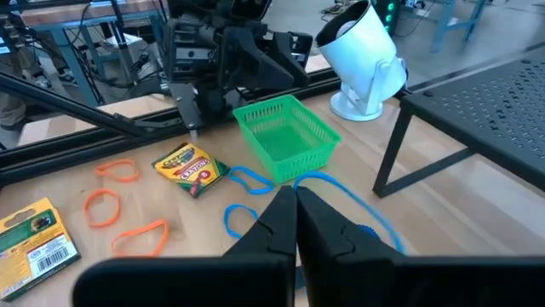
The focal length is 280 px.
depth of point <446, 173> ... 41 cm
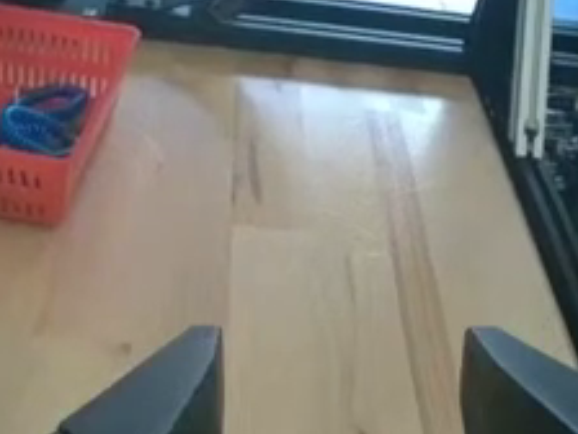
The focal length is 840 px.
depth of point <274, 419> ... 40 cm
